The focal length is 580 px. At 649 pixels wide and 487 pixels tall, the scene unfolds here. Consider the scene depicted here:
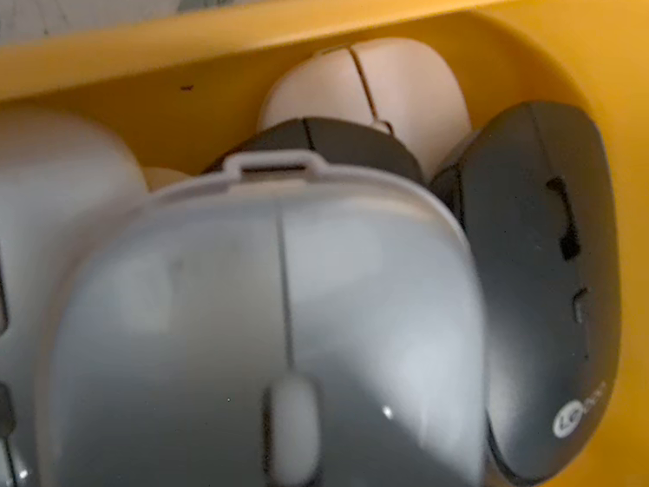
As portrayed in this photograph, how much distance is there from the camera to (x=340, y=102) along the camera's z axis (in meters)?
0.130

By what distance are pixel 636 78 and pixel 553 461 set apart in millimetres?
85

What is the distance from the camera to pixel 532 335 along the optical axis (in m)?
0.131

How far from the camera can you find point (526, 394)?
0.135 metres

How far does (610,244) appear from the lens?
0.476 feet

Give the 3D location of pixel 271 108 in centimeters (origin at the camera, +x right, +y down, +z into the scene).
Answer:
(-1.3, -2.9, 13.0)

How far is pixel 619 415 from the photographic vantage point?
0.168m

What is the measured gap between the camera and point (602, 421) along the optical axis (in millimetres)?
172

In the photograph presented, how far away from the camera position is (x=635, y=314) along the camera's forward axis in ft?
0.514

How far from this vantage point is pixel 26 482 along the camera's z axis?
8.5cm

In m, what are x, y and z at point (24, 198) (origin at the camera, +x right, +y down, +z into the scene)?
(-0.042, -0.006, 0.078)

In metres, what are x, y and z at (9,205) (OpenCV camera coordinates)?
(-0.044, -0.005, 0.077)

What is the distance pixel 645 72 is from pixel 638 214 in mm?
34

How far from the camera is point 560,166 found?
13.3 centimetres
